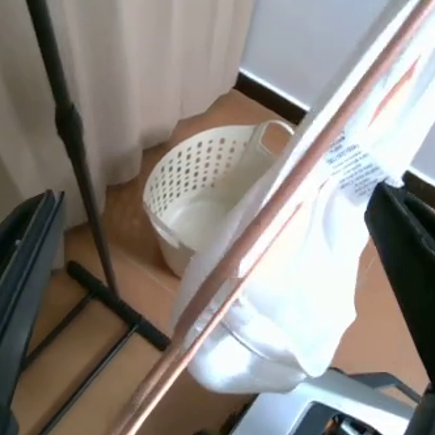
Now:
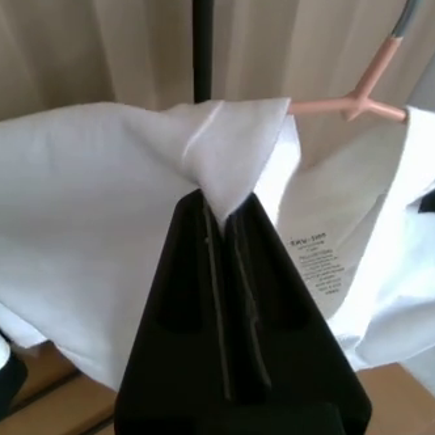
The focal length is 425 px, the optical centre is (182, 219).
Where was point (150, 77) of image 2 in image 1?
out of view
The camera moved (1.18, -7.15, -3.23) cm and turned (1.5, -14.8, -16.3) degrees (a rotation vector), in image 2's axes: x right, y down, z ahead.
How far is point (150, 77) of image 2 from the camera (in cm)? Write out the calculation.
Same point in image 1: out of view, so can't triangulate
Depth by eye ≈ 74.3 cm
